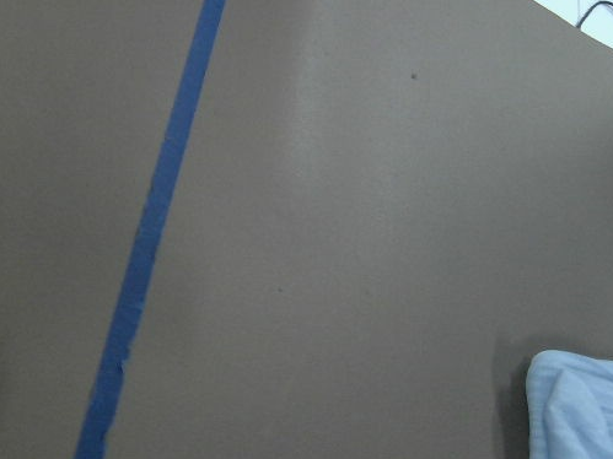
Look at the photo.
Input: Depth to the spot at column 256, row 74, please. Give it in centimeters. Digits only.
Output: 27.8
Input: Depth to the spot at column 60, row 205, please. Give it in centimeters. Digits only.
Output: 21.5
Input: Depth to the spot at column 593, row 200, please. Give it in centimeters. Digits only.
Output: 38.3
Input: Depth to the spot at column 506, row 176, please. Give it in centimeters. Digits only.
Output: 34.8
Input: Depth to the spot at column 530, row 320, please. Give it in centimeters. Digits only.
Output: 32.3
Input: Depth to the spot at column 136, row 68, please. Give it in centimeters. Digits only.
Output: 24.7
